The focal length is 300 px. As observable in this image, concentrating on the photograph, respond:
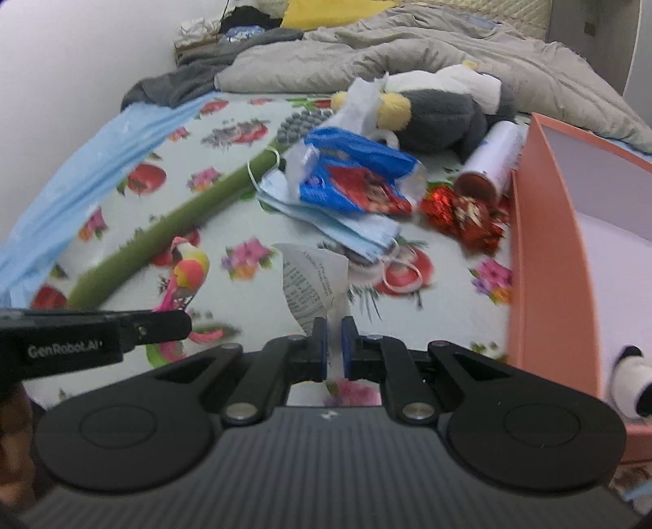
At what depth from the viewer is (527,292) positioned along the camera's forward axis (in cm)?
21.0

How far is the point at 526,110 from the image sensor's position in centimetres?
51.3

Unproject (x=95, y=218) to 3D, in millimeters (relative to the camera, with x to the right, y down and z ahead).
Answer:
(-320, -46, 319)

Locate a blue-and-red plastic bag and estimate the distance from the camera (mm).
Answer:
[359,178], 317 mm

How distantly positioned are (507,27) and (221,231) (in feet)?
4.000

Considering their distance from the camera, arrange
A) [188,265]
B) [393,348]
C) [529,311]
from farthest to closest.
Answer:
[529,311] → [188,265] → [393,348]

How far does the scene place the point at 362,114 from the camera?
0.369m

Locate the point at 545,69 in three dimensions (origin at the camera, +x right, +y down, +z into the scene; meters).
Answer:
(0.516, -0.438, 0.488)

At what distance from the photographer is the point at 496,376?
69 mm

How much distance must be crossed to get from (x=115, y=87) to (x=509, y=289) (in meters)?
1.753

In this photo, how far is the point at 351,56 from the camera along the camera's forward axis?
23.43 inches

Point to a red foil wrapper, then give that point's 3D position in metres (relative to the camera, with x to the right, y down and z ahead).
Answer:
(463, 215), at (0.139, -0.038, 0.294)

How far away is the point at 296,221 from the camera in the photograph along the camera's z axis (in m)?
0.336

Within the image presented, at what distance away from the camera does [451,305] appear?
0.833 feet

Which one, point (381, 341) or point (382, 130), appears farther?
point (382, 130)

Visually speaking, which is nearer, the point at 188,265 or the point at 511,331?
the point at 188,265

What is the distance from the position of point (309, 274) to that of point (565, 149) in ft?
1.159

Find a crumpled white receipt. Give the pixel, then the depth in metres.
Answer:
(312, 281), 0.138 metres

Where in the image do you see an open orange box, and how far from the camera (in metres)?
(538, 252), 0.208 metres

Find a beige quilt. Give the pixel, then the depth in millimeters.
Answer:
[407, 52], 503 millimeters

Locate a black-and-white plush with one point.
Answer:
[631,383]

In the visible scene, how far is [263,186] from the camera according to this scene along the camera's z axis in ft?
1.178

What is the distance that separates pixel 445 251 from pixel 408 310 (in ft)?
0.278
